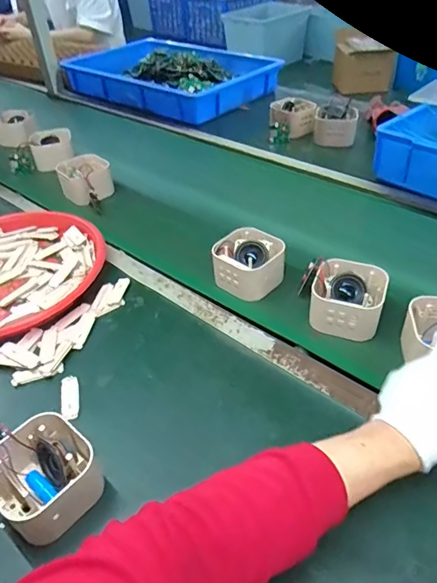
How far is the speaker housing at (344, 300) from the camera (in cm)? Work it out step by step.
Edge pixels: (355, 261), (337, 338)
Physical size ≈ 10.1 cm
Size in the image = sqrt((355 - 337)^2 + (338 - 261)^2) = 79 px
Focal length ≈ 460 px
Depth = focal length * physical size / size in the image = 460 * 10.1 / 79 = 58.8 cm
